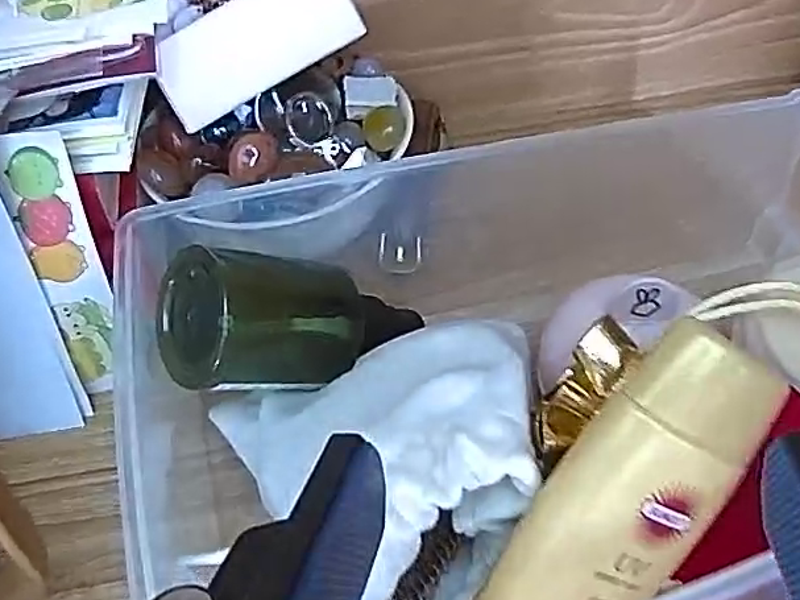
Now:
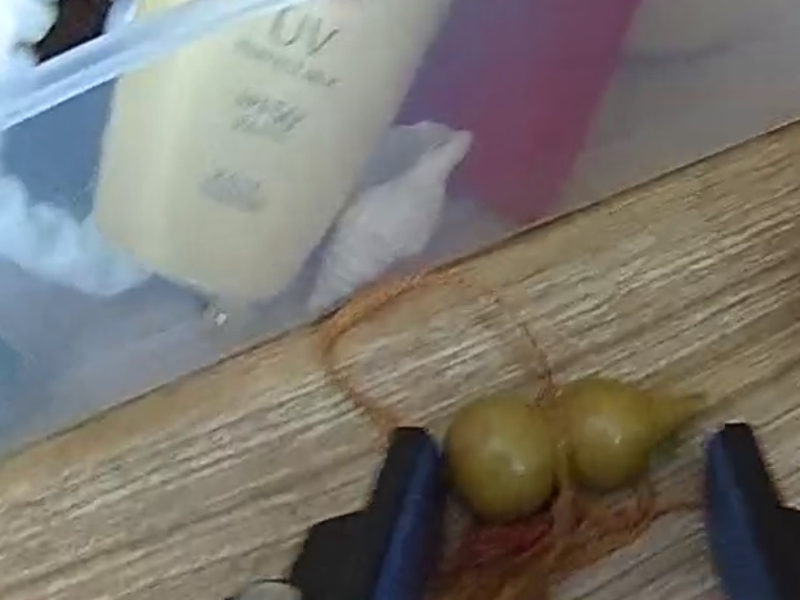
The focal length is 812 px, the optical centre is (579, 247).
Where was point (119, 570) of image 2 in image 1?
out of view
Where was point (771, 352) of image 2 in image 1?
out of view
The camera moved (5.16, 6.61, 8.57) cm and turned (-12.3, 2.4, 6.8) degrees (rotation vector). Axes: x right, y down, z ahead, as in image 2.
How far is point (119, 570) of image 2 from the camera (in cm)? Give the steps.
In image 1: out of view, so can't triangulate
Depth ≈ 11.2 cm
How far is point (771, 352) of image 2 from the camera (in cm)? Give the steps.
In image 1: out of view, so can't triangulate
Depth ≈ 14.4 cm
